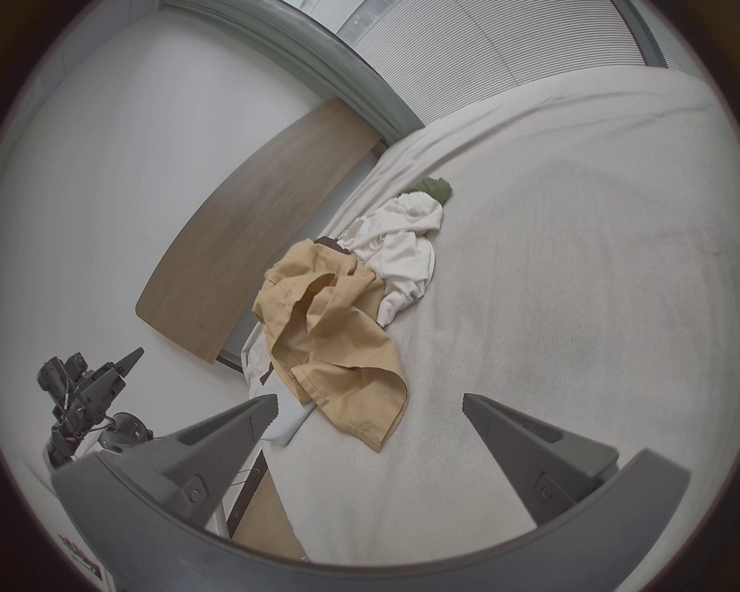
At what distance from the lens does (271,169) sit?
738mm

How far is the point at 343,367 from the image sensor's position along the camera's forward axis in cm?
24.2

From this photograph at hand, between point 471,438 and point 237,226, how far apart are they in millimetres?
915

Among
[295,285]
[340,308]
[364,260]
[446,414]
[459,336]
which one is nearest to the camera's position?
[446,414]

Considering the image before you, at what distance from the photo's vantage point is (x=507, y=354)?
14.5 centimetres

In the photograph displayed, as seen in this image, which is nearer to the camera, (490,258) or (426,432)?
(426,432)

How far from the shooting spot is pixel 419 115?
86.2cm

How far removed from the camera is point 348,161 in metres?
0.933

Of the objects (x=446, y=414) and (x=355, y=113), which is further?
(x=355, y=113)

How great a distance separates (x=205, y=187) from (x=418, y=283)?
95.3 cm

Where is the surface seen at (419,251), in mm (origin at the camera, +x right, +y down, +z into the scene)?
(72, -64, 274)

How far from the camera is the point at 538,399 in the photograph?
108 mm

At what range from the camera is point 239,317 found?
2.313 ft

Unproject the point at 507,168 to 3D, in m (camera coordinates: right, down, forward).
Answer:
(0.229, -0.212, 0.252)

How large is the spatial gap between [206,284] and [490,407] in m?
0.884

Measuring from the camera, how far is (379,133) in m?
1.022

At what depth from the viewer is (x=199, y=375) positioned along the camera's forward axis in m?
0.673

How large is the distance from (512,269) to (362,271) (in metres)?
0.200

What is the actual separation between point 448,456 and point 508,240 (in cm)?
22.9

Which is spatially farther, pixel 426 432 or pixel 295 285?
pixel 295 285

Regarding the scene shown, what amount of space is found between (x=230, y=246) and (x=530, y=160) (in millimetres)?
922

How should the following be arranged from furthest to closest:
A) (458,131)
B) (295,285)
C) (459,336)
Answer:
(458,131) → (295,285) → (459,336)

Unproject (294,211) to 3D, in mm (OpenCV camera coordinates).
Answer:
(-329, -377, 805)
